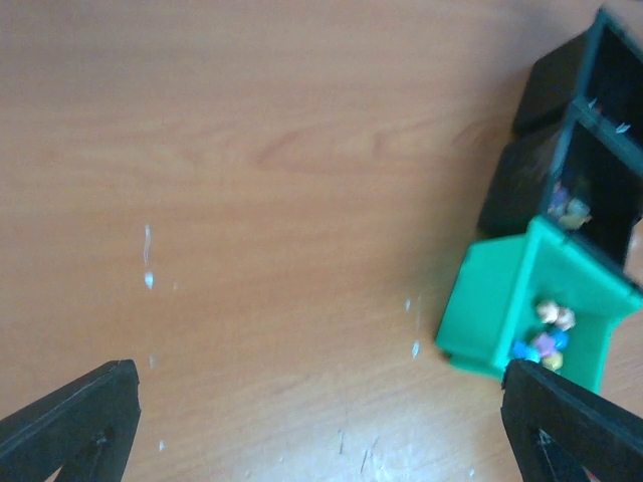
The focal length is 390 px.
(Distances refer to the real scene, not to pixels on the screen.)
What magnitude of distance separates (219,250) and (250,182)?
0.055 metres

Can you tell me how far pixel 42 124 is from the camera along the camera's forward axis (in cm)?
24.1

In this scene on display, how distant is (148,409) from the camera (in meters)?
0.247

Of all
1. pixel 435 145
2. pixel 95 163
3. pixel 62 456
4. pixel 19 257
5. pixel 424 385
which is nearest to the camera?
pixel 62 456

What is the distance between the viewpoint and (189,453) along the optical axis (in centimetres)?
25.4

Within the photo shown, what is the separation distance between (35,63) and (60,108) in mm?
31

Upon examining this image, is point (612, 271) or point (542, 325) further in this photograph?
point (542, 325)

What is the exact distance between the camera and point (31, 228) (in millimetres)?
233

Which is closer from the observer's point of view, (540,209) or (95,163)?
(95,163)

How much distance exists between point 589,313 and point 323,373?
0.277 meters

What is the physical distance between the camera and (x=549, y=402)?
75 mm

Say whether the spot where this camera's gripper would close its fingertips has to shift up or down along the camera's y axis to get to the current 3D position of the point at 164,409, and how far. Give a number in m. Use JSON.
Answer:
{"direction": "down", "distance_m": 0.073}

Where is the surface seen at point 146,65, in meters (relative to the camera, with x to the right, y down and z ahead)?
(-0.118, -0.122, 0.269)

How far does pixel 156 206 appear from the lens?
262 mm

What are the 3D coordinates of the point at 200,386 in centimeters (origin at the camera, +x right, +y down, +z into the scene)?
(-7.8, 9.5, 26.1)

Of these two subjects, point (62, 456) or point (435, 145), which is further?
point (435, 145)

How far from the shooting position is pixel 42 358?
228 millimetres

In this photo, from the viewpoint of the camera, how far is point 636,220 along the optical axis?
0.403 m

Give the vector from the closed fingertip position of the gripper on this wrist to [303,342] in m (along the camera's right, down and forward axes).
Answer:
(-0.011, 0.040, 0.197)

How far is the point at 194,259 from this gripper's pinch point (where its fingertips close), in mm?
194

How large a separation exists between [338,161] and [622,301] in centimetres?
27.2

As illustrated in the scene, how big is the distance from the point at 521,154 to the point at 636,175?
11.6 centimetres

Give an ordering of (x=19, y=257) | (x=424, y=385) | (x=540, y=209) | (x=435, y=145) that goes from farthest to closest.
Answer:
(x=435, y=145)
(x=424, y=385)
(x=540, y=209)
(x=19, y=257)

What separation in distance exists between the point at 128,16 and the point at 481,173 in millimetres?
324

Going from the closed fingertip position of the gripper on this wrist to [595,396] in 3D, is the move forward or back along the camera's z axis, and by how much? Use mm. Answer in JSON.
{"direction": "back", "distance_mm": 24}

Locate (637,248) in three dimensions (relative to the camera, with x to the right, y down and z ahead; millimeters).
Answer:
(386, 7, 470)

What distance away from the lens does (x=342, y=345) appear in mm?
304
